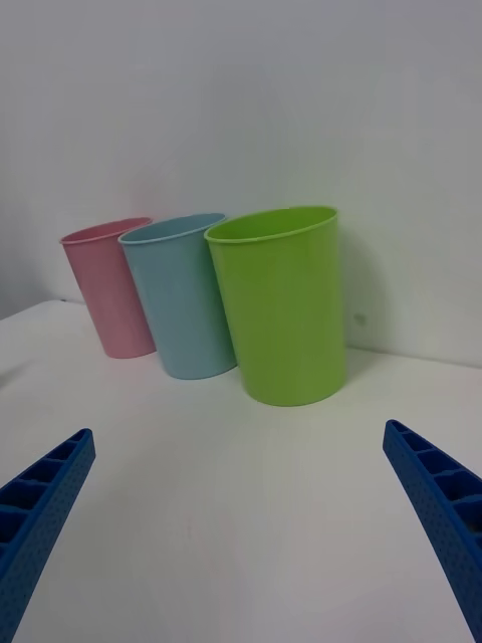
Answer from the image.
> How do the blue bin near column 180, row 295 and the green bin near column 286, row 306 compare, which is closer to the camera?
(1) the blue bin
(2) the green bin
(2) the green bin
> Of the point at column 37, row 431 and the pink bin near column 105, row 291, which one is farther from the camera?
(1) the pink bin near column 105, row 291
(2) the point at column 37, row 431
(1) the pink bin near column 105, row 291
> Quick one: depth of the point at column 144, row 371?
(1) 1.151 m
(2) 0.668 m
(2) 0.668 m
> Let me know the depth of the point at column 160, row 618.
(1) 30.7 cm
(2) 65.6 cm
(1) 30.7 cm
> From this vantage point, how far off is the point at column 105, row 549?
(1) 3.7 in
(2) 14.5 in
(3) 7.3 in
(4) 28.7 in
(2) 14.5 in
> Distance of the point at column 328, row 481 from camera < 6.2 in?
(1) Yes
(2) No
(2) No
